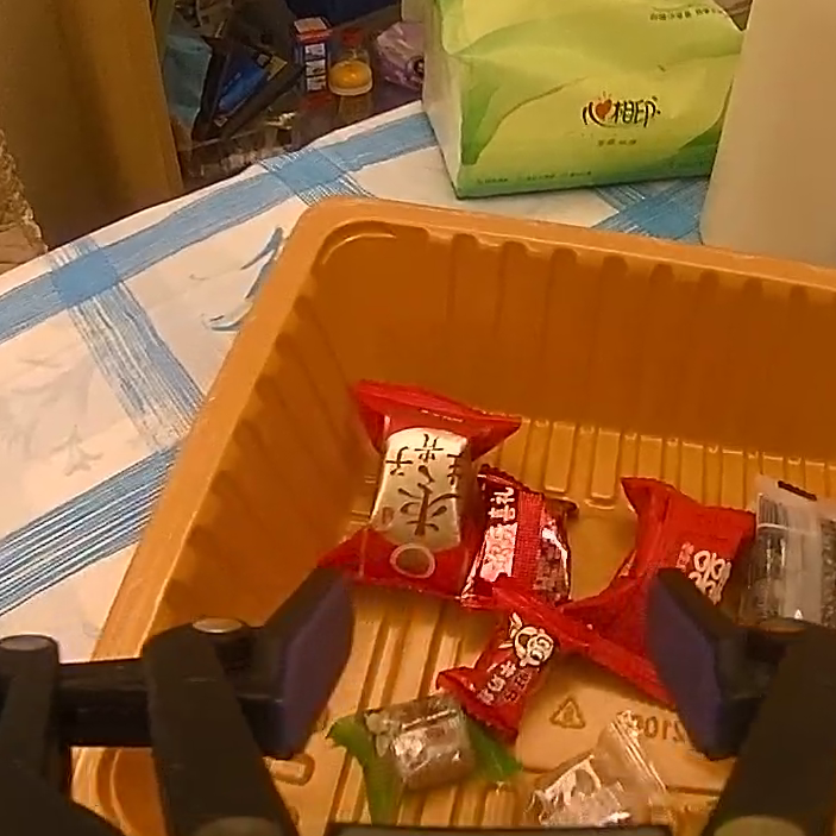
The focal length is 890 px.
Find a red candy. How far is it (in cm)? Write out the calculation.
Position in the image: (420, 538)
Endpoints: (402, 588), (438, 396)
Apparent size = √((438 - 402)² + (588 - 396)²) = 195 px
Real size ≈ 5.9 cm
Depth = focal length × real size / apparent size = 890 × 5.9 / 195 = 26.9 cm
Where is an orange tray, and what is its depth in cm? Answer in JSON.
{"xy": [691, 365], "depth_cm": 28.3}
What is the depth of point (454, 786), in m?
0.213
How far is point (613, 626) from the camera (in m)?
0.237
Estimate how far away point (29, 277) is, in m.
0.342
